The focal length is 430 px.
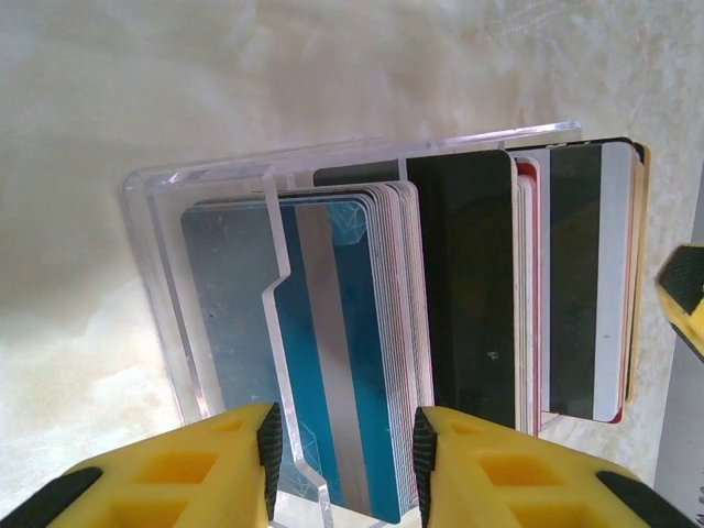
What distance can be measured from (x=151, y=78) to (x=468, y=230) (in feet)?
0.297

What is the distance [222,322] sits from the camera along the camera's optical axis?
12.0 centimetres

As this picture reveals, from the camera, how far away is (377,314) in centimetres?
9.7

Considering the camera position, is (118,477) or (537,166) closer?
(118,477)

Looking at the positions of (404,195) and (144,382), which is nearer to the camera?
(404,195)

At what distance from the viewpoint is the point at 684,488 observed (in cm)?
50.8

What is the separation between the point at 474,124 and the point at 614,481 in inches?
6.71

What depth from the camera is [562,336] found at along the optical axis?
0.423 feet

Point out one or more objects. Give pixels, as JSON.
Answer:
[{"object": "clear acrylic rack", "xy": [154, 253]}]

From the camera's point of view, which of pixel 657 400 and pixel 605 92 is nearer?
pixel 605 92

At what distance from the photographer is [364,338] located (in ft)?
0.327

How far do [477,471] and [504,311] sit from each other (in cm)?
5.3

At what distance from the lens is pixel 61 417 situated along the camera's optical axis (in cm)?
11.0

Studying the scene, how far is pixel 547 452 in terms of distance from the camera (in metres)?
0.069

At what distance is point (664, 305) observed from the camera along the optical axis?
0.148 m

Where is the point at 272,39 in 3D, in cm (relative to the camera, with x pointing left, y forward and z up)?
(2.2, 13.2, 7.0)

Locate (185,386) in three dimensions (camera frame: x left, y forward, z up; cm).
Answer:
(4.8, 12.9, -3.6)

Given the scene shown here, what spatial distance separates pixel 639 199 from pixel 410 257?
75 mm
